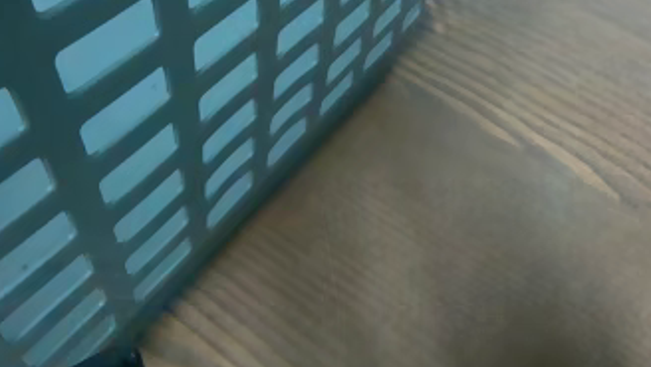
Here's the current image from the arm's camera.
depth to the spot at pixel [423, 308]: 0.289 meters
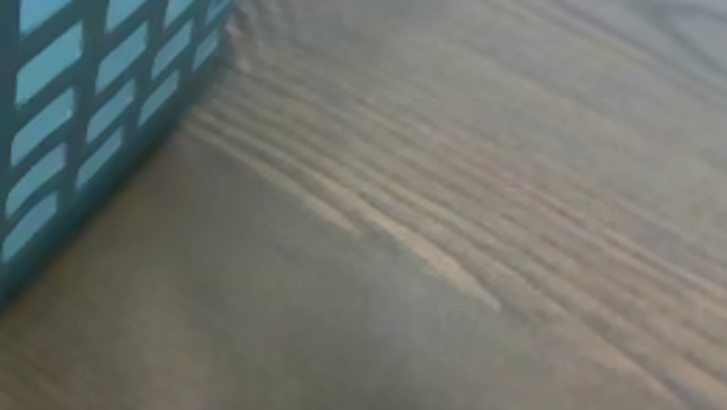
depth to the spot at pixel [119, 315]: 0.307 meters
